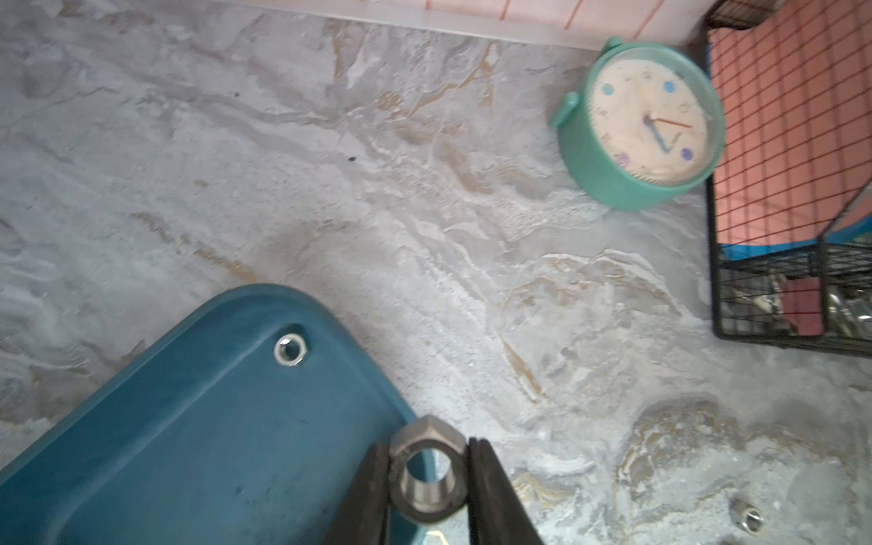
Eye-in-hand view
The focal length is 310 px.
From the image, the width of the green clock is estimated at 11.9 cm.
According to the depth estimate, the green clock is 24.3 cm from the camera.
